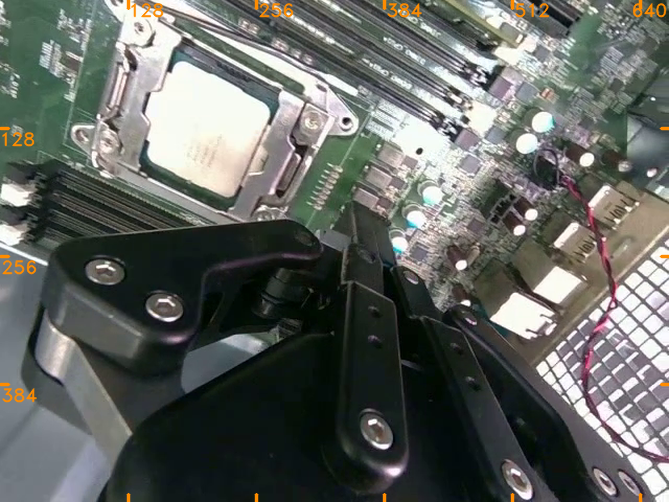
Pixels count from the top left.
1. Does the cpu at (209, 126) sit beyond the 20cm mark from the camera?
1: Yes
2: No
2
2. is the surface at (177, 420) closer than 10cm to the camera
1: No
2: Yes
2
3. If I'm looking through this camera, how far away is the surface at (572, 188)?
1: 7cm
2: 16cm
2
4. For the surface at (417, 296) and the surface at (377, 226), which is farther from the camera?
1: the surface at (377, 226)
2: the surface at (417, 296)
1
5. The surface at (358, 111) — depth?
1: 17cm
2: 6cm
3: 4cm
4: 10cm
1
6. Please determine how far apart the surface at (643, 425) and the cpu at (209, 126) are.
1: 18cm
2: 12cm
1
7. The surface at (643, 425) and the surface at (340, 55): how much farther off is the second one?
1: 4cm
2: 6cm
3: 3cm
3
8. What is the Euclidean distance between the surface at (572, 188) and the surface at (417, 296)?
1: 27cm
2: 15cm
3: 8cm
3
